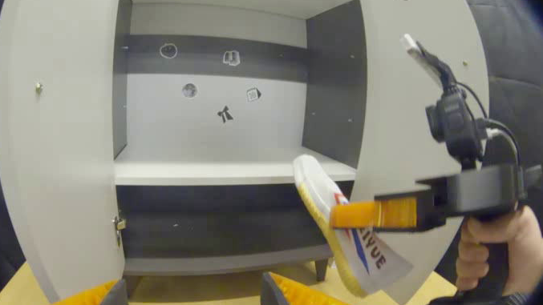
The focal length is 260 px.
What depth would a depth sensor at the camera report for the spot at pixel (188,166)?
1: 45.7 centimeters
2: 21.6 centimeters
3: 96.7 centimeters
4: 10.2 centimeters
1
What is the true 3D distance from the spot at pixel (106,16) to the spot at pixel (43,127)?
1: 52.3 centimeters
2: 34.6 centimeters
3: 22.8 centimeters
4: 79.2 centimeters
3
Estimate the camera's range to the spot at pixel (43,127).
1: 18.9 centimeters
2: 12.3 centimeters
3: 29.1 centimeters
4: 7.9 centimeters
2
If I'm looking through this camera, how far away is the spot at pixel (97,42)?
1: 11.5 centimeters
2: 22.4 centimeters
2
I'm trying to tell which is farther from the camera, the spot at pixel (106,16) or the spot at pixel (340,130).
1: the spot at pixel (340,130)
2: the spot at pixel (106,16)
1
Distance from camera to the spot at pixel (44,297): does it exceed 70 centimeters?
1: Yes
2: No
2
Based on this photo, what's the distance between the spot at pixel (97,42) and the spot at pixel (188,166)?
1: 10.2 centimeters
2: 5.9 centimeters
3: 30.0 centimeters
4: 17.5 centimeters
3
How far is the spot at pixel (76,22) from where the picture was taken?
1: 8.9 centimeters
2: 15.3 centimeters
2
